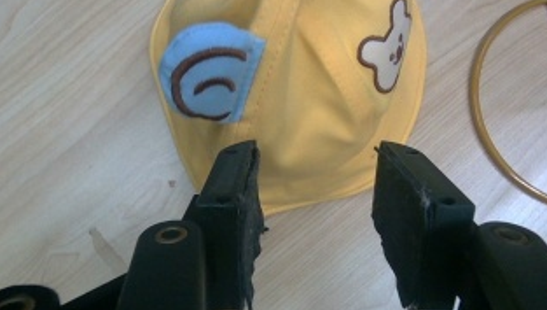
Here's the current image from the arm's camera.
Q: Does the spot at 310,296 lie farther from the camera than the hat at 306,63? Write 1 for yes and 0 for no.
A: 1
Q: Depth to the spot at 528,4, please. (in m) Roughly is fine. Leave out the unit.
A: 0.27
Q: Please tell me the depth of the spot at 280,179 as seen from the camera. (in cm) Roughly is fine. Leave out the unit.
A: 21
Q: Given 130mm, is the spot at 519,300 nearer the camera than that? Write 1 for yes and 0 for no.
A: 1
